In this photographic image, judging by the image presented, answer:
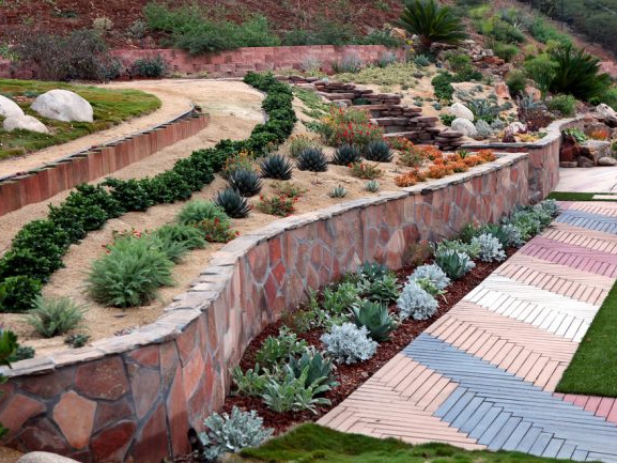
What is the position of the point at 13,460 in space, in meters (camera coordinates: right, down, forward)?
(-1.32, 1.02, 3.90)

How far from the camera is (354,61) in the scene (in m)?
20.7

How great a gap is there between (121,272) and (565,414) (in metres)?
2.92

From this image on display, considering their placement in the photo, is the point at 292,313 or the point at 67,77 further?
the point at 67,77

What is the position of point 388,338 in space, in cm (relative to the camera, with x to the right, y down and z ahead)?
(64, 85, 692)

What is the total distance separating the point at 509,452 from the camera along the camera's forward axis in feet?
15.7

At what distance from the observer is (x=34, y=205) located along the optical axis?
7.28 m

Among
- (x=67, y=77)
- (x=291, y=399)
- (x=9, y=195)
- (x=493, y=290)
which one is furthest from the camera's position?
(x=67, y=77)

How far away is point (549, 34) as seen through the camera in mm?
34320

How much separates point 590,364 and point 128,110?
7066 mm

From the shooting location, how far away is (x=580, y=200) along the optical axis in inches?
537

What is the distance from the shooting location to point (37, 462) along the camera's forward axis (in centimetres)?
373

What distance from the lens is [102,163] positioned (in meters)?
8.40

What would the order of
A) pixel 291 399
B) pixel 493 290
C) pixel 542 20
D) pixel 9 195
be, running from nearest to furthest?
pixel 291 399
pixel 9 195
pixel 493 290
pixel 542 20

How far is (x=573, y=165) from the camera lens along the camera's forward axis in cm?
1725

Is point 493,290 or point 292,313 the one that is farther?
point 493,290

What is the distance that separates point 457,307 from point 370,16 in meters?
22.3

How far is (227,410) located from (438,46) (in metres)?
19.5

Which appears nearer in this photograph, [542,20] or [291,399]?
[291,399]

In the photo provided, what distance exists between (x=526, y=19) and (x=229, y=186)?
95.0 feet

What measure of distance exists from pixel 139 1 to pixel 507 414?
20.7 m

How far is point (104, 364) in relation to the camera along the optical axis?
13.8ft

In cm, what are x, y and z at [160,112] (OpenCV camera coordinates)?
(-194, -156, 1150)
